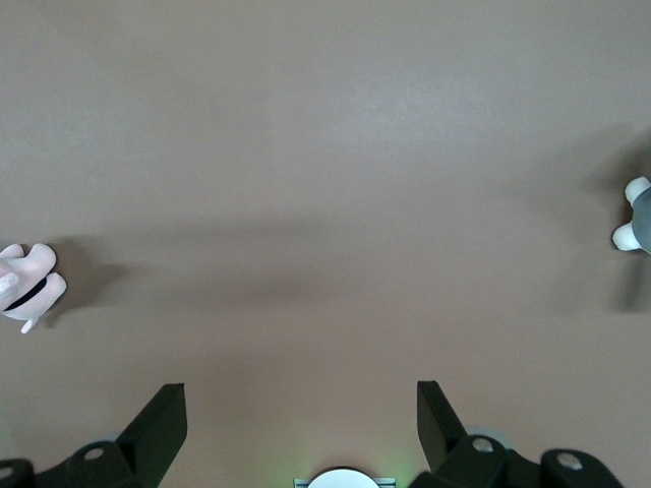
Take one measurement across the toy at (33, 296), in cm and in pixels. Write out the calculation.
Physical size ≈ 13.3 cm
Edges: (33, 247), (33, 326)
Apparent size = 326 - 247 = 79 px
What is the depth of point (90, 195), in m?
0.624
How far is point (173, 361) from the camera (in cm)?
67.9
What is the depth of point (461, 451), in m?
0.102
